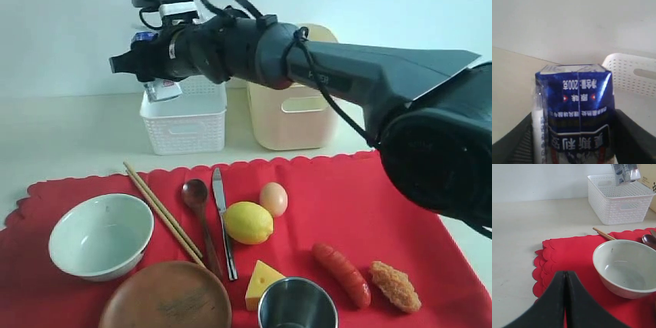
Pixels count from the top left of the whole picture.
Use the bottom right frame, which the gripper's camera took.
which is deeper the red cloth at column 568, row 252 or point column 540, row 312 The red cloth at column 568, row 252
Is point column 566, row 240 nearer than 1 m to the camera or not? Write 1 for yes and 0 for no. 1
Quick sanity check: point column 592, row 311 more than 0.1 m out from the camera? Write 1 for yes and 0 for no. 0
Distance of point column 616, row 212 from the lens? Around 0.479 m
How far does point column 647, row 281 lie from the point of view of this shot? Around 0.330 m
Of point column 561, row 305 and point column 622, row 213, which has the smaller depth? Point column 561, row 305
